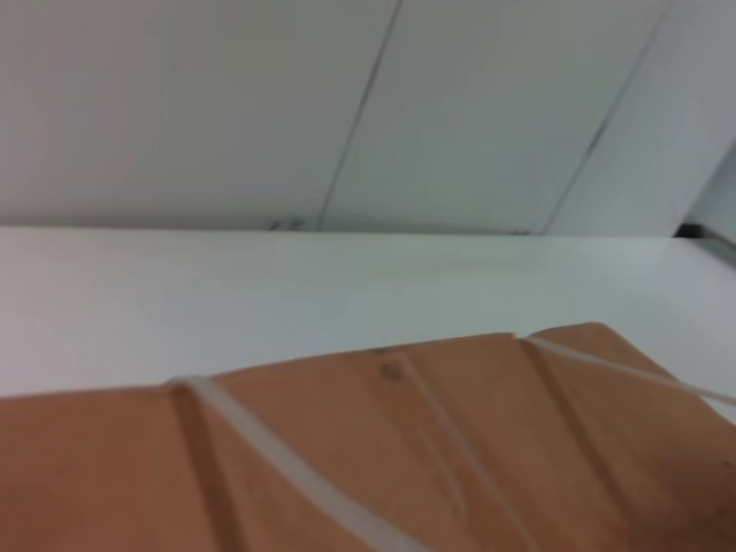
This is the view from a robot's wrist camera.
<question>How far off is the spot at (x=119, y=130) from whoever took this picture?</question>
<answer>25.3 inches from the camera.</answer>
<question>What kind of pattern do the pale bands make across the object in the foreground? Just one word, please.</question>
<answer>Stripes</answer>
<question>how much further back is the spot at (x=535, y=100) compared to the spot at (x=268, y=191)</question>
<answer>4.7 inches more distance.</answer>
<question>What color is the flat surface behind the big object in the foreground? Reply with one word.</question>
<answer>White</answer>
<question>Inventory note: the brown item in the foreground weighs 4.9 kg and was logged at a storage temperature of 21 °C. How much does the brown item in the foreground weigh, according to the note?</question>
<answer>The note says it weighs 4.9 kg.</answer>
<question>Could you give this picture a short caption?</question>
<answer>Blurry close-up of a brown, banded object</answer>
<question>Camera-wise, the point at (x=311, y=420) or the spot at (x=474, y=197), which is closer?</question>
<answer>Looks like the point at (x=311, y=420).</answer>
